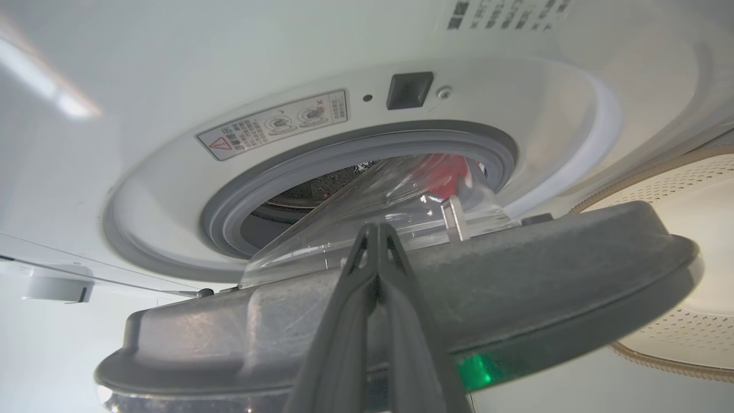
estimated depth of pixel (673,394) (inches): 14.8
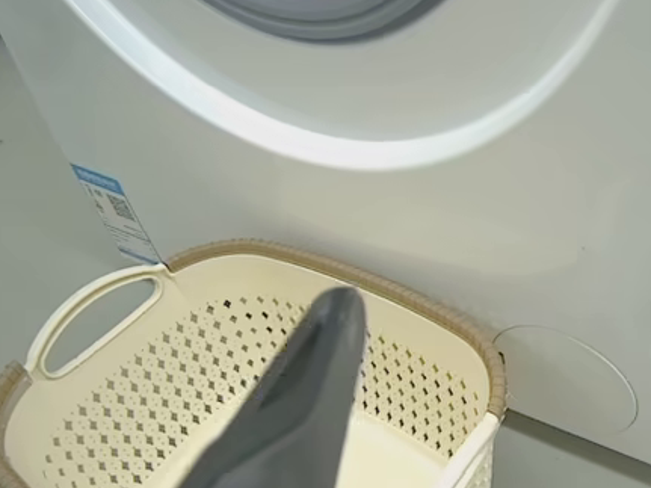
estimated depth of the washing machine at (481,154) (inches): 14.5
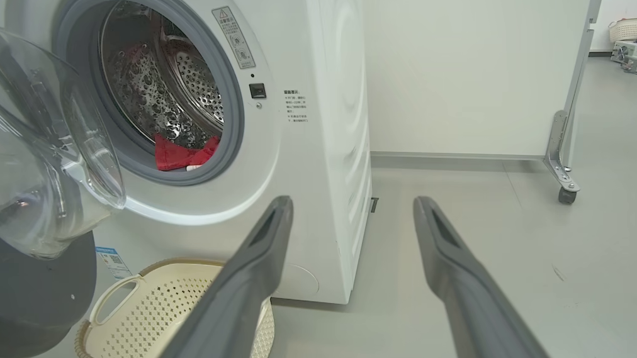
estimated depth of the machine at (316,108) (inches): 15.3
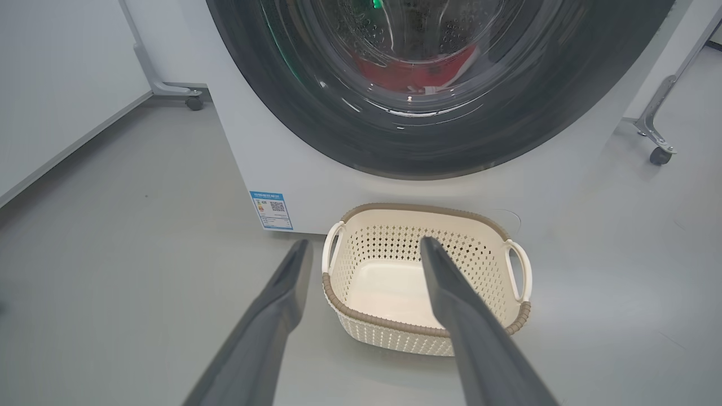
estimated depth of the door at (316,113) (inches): 13.5
